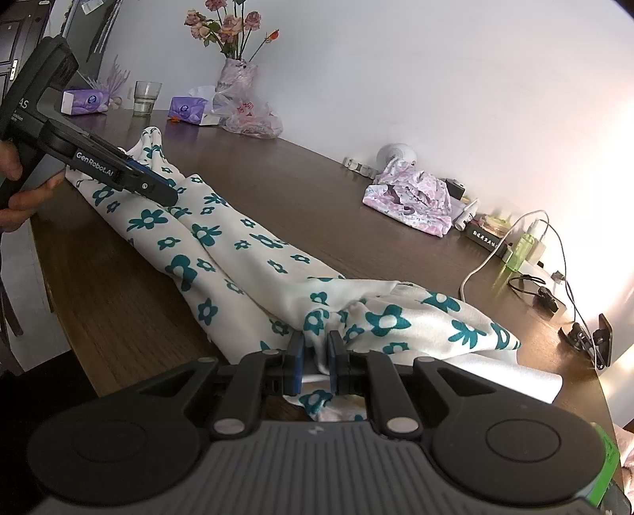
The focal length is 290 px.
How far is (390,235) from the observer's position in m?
0.429

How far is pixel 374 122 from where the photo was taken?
76.0cm

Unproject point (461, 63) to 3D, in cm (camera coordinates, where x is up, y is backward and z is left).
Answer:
(54.3, -57.3, -37.4)

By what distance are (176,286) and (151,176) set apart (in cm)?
10.1

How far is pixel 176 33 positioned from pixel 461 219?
1.658 meters

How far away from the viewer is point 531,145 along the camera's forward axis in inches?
21.76

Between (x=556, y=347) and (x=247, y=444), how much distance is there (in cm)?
44.7

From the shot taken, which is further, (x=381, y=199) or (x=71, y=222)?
(x=381, y=199)

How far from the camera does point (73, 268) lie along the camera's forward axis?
15.9cm

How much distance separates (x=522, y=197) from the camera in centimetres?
60.6

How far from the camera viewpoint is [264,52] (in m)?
0.848

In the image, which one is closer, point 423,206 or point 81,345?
point 81,345

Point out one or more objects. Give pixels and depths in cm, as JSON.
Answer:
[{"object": "brown counter", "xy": [119, 301], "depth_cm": 15.7}, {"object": "lilac floral garment", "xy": [412, 198], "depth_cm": 53.3}]

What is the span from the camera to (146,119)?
661 mm

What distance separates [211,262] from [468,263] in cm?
42.3

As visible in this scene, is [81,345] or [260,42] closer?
[81,345]

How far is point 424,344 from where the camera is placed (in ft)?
0.432

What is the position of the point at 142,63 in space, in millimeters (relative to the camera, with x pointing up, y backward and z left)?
(1329, -1298, 1137)
